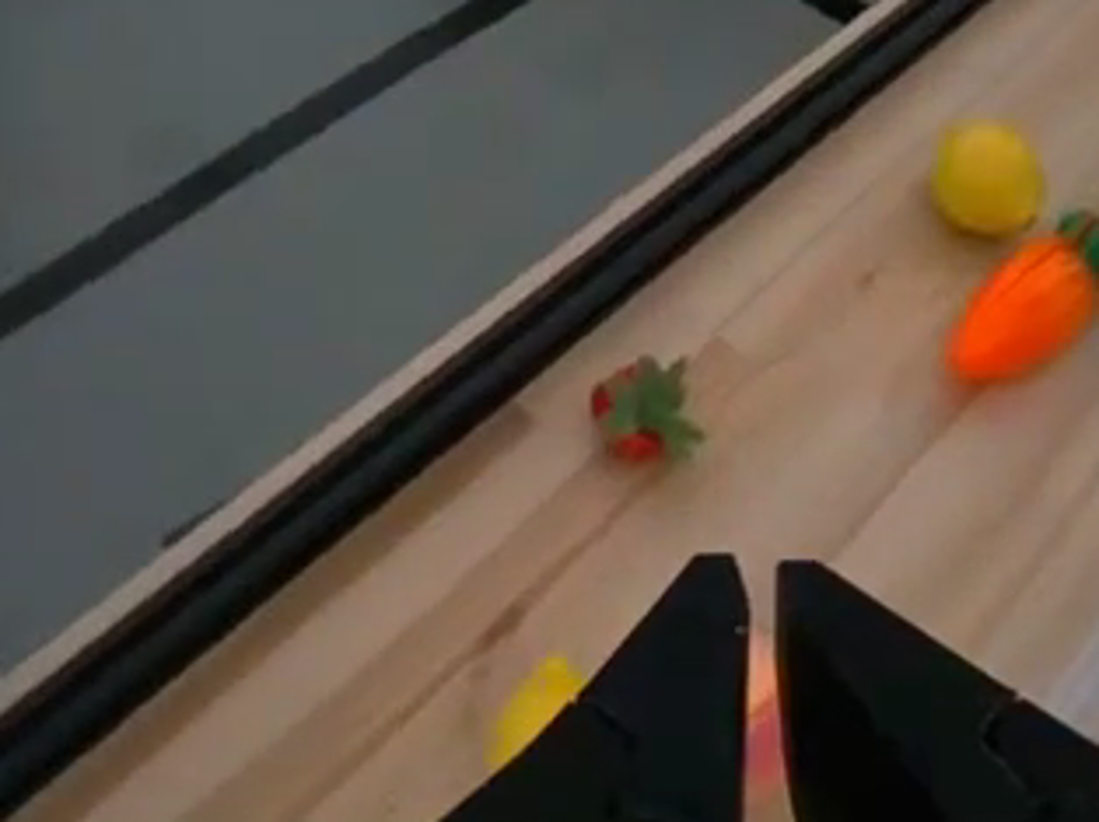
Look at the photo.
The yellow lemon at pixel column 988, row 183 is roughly 4.5 cm across.
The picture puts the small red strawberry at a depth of 40.5 cm.
